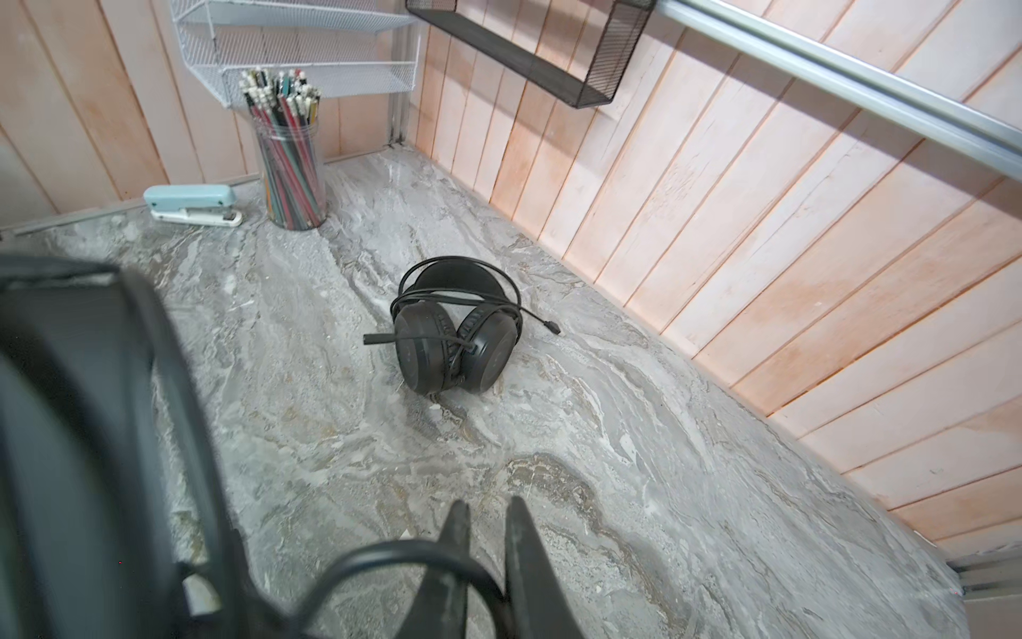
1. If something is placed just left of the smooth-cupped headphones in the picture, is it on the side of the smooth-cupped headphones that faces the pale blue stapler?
yes
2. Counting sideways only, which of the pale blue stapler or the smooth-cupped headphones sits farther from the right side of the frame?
the pale blue stapler
